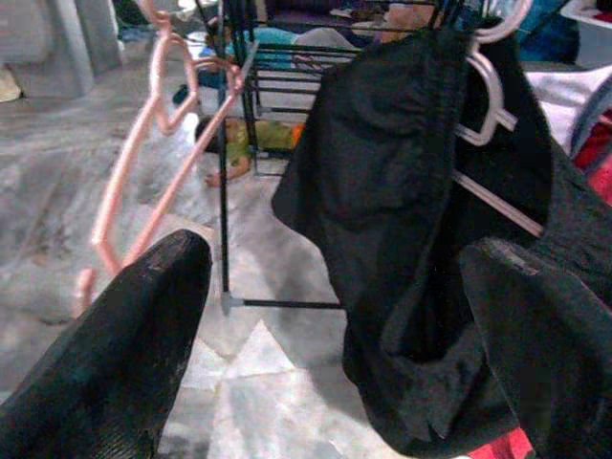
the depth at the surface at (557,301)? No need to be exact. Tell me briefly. About 3 inches from the camera.
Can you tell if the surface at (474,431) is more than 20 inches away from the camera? No.
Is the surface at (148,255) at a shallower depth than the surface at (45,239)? Yes.
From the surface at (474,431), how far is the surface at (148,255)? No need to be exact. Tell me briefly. About 15 inches.
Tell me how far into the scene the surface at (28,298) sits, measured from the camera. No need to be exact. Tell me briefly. About 36 inches.
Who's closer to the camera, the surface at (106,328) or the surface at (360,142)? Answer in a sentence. The surface at (106,328) sits closer.
